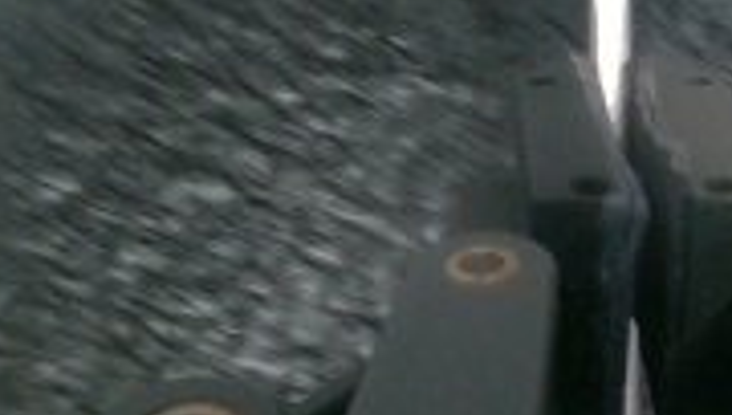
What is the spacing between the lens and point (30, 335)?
0.489ft

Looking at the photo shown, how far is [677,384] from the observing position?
0.270ft

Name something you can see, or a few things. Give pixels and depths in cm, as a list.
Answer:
- dark plate (160, 201): 14.8 cm

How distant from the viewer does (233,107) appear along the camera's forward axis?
147mm

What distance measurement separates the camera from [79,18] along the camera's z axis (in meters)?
0.143

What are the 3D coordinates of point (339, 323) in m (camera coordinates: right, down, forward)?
(-0.004, 0.019, 0.148)

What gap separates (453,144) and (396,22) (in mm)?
22

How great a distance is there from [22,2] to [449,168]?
0.068m

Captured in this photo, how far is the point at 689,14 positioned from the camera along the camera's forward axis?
0.447 feet

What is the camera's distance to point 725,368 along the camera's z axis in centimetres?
8.1

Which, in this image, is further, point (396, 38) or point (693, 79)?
point (396, 38)

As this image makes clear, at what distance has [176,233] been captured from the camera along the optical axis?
0.149 m

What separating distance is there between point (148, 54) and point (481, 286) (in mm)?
87

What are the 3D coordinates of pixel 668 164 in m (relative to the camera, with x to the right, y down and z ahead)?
(0.030, -0.004, 0.083)

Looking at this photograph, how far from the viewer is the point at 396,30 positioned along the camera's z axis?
0.470ft

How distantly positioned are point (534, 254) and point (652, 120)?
0.96 inches
